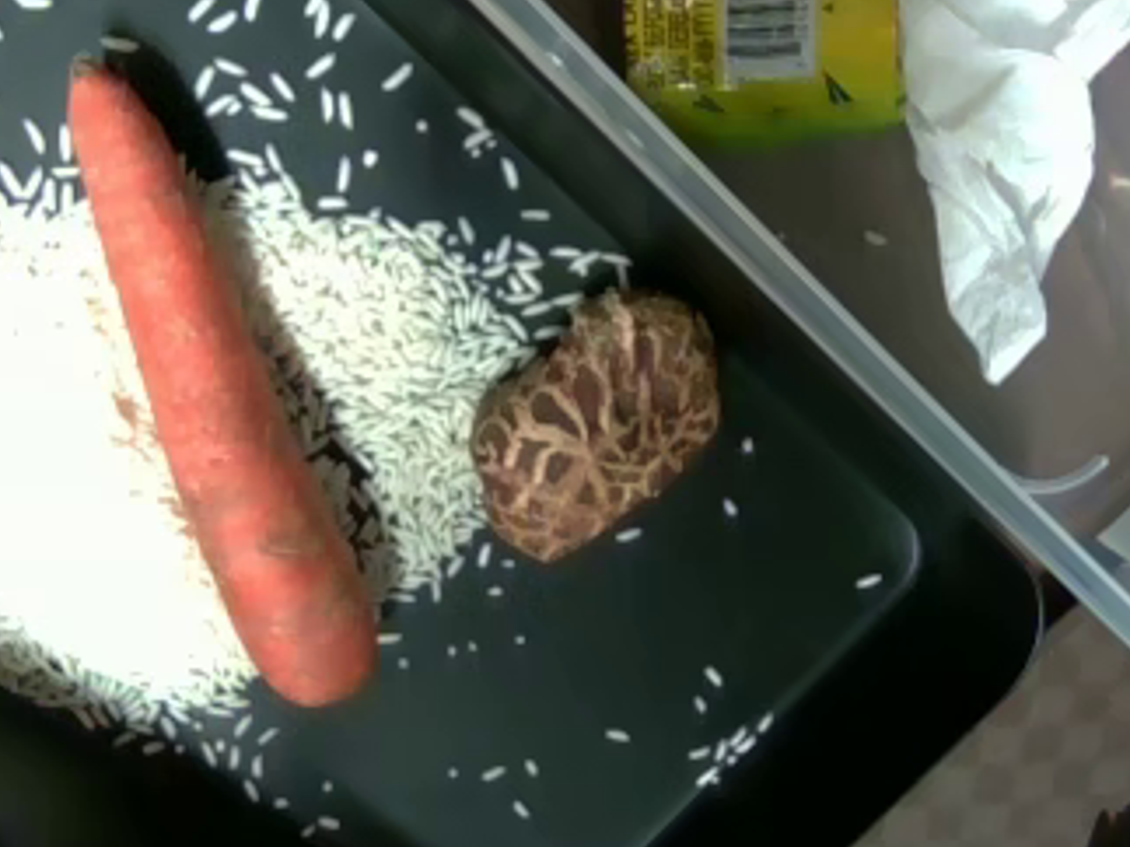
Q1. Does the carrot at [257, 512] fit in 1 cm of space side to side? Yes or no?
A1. No.

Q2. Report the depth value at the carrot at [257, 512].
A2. It's about 22.6 cm away.

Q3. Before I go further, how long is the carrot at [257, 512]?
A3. around 13.2 cm

